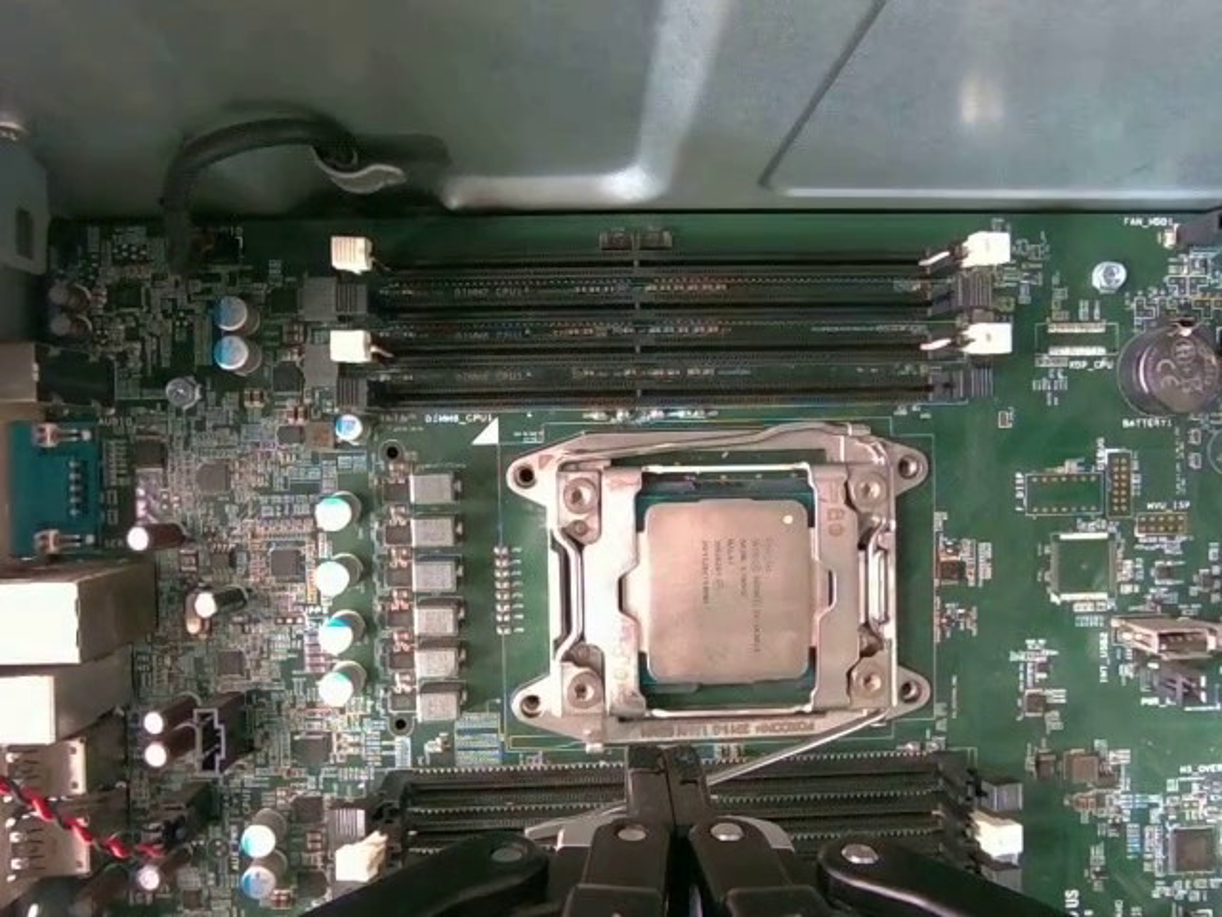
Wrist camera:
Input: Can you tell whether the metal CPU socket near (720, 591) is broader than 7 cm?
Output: No.
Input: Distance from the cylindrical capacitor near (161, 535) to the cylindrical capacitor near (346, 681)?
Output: About 5.5 cm.
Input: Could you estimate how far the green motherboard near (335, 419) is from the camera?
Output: About 18.1 cm.
